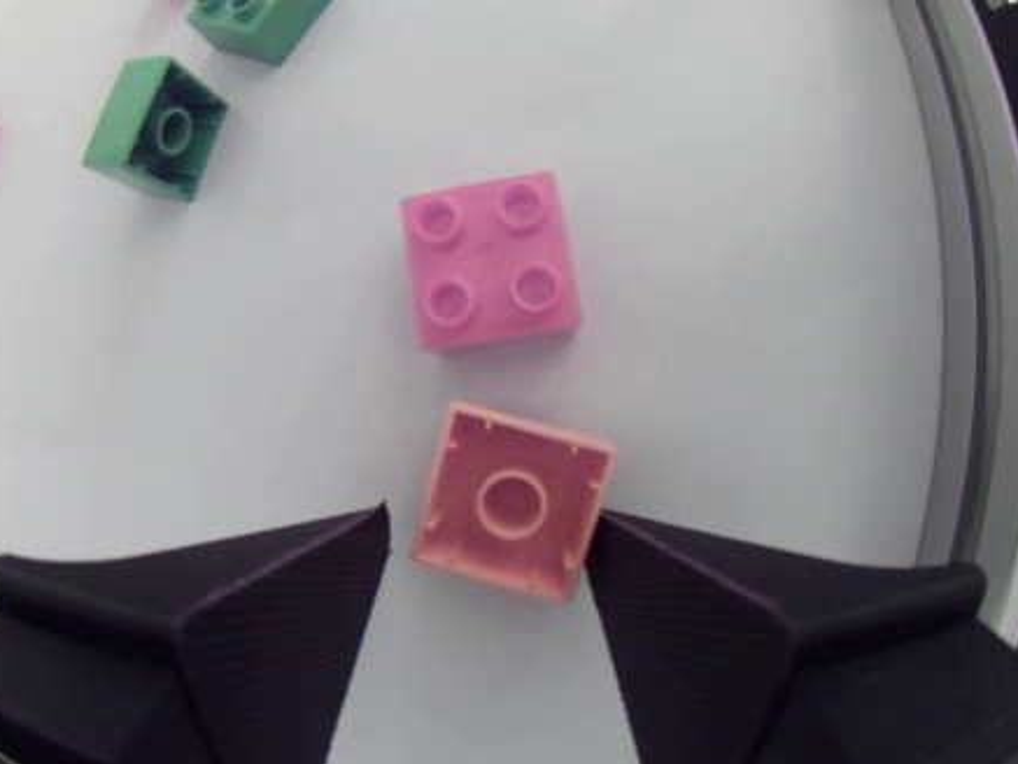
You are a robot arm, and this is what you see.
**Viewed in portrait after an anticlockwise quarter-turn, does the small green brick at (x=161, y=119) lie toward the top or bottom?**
Bottom

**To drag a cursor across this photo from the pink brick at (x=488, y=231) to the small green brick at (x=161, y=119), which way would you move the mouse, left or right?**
Left

